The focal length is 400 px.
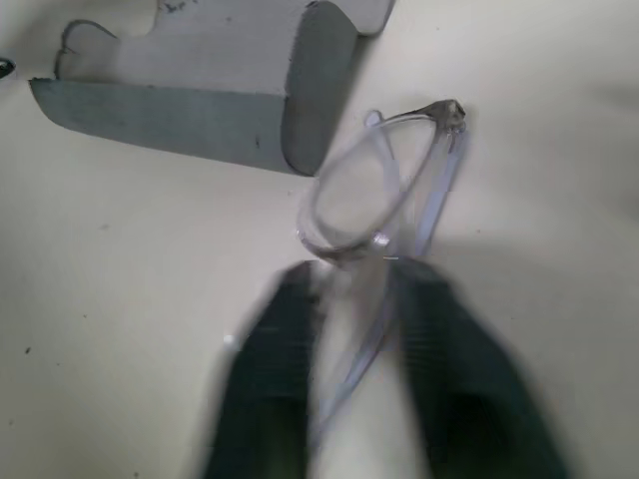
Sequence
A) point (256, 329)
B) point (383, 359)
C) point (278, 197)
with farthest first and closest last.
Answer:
1. point (278, 197)
2. point (383, 359)
3. point (256, 329)

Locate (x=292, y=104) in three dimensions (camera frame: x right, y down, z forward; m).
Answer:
(-0.007, -0.042, 0.123)

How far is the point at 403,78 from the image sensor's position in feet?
0.46

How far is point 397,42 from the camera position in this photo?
0.482 ft

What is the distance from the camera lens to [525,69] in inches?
4.89

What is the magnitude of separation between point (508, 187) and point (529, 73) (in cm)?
4.1

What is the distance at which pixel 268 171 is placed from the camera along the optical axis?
0.15 m

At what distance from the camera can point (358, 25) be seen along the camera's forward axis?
0.511 ft

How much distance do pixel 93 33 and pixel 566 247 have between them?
0.880 feet

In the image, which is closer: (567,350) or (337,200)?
(567,350)

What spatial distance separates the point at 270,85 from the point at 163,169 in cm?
6.9

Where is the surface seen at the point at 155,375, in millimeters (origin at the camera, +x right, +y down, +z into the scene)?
(-54, 47, 133)

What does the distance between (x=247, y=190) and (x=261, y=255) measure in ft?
0.10

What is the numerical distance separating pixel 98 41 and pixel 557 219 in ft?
0.84

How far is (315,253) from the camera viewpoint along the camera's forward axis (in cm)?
12.8

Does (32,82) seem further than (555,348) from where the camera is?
Yes

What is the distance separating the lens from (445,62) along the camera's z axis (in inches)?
5.32

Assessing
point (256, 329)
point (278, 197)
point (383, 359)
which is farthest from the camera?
point (278, 197)

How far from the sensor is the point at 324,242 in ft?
0.42

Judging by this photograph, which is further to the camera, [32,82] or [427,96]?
[32,82]

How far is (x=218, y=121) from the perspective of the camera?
137 millimetres

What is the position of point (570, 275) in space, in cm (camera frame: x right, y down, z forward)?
(6.5, 0.9, 10.0)

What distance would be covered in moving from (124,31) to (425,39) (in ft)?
0.62
